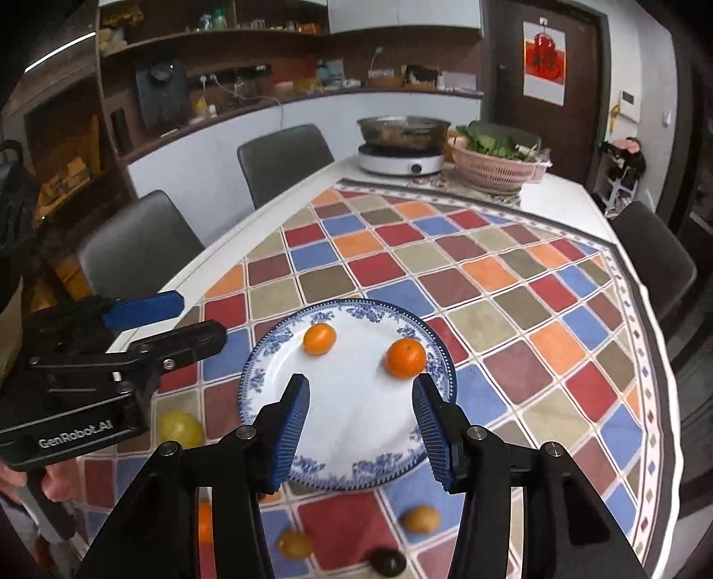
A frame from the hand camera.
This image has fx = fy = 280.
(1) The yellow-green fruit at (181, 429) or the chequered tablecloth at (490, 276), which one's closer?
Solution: the yellow-green fruit
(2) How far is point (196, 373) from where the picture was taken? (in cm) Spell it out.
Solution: twenty-nine centimetres
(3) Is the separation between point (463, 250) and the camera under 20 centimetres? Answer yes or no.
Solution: no
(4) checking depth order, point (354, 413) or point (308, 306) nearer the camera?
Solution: point (354, 413)
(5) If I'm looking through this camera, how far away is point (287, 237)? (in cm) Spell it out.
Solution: forty-eight centimetres
